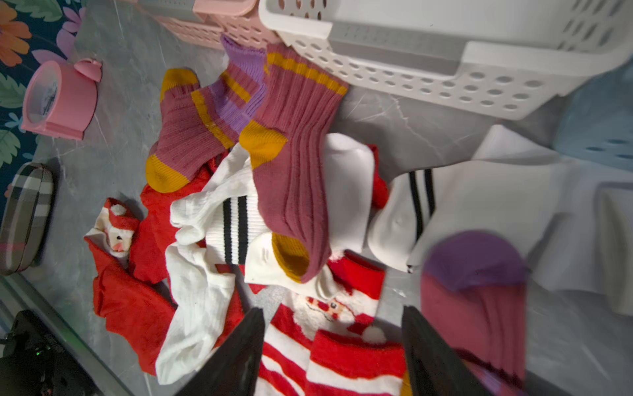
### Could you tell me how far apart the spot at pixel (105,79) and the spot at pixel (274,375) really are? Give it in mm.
Close to 485 mm.

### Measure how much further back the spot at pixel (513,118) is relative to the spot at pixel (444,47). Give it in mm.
About 54 mm.

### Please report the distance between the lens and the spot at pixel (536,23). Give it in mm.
Estimated at 175 mm.

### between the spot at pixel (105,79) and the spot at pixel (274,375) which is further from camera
The spot at pixel (105,79) lies farther out.

